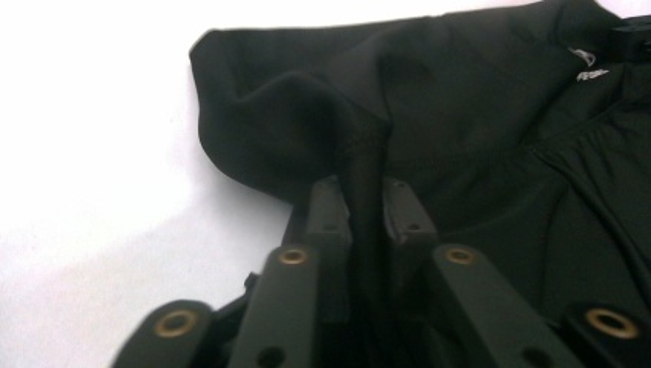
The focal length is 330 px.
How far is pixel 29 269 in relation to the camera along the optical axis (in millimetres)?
103

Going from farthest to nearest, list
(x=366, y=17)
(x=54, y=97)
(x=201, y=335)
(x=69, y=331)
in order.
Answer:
(x=366, y=17)
(x=54, y=97)
(x=69, y=331)
(x=201, y=335)

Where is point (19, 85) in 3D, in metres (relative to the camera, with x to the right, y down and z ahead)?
(-0.115, -0.037, 0.125)

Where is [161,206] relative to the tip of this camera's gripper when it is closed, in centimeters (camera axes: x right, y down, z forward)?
(-7.0, 0.1, 0.9)

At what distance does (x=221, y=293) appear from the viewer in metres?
0.115

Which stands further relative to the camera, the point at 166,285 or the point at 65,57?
the point at 65,57

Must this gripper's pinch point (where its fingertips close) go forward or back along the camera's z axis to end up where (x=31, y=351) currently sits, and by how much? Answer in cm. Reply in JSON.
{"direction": "back", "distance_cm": 1.9}

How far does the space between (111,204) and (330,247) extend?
88 millimetres

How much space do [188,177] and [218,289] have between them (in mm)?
45

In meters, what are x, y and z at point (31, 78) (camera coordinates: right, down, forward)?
(-0.113, -0.041, 0.127)

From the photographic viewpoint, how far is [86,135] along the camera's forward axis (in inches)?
4.92

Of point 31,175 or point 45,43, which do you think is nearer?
point 31,175

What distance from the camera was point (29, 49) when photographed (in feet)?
0.432

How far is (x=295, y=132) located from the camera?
10.8 cm

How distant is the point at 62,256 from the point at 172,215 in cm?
3.5

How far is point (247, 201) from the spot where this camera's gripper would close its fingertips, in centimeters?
3.8

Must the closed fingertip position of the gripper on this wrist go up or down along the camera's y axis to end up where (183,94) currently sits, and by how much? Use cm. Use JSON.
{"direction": "up", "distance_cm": 4.5}

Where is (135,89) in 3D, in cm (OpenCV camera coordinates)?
(-7.9, -4.0, 13.8)

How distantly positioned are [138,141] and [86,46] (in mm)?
51

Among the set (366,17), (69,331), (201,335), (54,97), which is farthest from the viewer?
(366,17)

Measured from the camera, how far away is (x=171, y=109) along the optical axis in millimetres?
139

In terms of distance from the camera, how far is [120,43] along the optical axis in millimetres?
145

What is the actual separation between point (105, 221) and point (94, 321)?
32mm

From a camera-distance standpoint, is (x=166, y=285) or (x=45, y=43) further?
(x=45, y=43)

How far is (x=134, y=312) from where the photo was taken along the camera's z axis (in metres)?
0.106

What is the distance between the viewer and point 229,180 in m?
0.133

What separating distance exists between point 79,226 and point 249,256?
0.189ft
